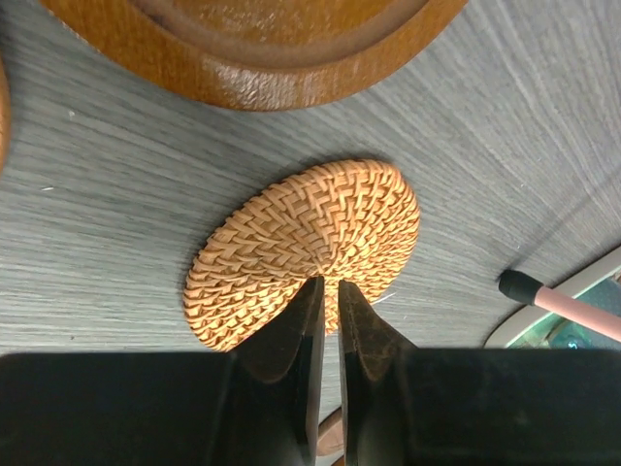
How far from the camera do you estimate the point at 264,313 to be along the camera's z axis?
6.26 inches

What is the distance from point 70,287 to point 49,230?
0.070 ft

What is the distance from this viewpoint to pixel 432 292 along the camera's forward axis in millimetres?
243

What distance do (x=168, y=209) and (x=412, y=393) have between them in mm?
96

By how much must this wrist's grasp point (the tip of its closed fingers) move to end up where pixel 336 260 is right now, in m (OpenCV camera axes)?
(0.004, -0.008, 0.007)

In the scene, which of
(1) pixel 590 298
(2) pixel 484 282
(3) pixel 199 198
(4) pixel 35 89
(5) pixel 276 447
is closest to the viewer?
(5) pixel 276 447

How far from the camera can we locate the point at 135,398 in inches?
1.28

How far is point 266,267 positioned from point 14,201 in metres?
0.071

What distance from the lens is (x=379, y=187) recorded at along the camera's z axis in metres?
0.144

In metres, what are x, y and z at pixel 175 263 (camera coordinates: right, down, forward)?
(-0.041, 0.009, 0.131)

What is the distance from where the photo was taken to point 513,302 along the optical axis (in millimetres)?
343

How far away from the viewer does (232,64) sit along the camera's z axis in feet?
0.281

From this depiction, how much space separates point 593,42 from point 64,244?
19.3 centimetres

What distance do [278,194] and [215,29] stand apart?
0.172ft

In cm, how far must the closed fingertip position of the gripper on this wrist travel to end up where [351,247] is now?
1.8

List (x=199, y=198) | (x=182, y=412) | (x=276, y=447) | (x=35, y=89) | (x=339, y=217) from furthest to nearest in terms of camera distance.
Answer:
(x=339, y=217), (x=199, y=198), (x=35, y=89), (x=276, y=447), (x=182, y=412)

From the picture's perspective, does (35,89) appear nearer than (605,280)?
Yes

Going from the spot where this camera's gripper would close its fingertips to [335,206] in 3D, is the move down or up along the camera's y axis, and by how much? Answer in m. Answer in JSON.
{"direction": "up", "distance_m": 0.027}

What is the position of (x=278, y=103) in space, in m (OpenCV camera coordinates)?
(-0.007, -0.029, 0.096)

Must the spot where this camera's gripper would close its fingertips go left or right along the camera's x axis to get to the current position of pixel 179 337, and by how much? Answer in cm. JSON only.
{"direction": "left", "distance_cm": 5.4}

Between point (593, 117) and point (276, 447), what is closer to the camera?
point (276, 447)

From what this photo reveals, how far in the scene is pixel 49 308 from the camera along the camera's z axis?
0.395 ft

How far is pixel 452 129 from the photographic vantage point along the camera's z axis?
15.0 centimetres

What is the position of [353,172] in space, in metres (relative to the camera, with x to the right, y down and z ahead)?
(0.014, -0.019, 0.132)

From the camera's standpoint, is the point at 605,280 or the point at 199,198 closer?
the point at 199,198

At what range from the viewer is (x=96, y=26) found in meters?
0.071

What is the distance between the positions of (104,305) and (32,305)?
1.8 centimetres
